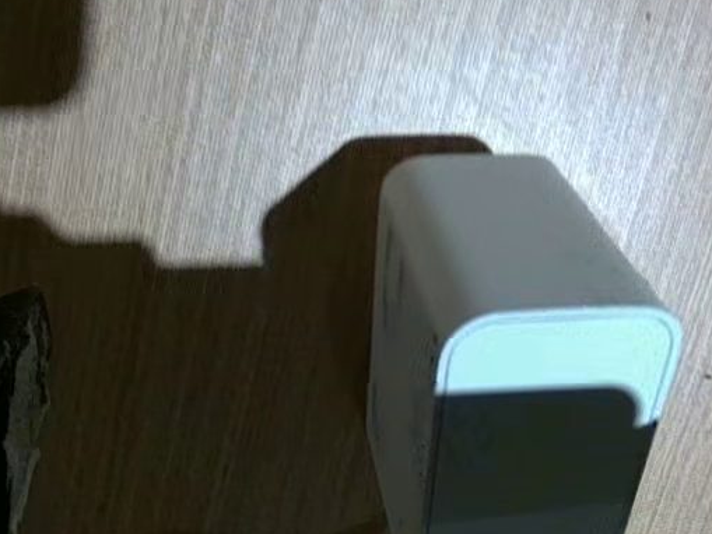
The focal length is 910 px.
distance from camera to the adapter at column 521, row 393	10cm.
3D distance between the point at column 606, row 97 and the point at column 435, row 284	6cm.
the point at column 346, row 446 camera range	16cm.
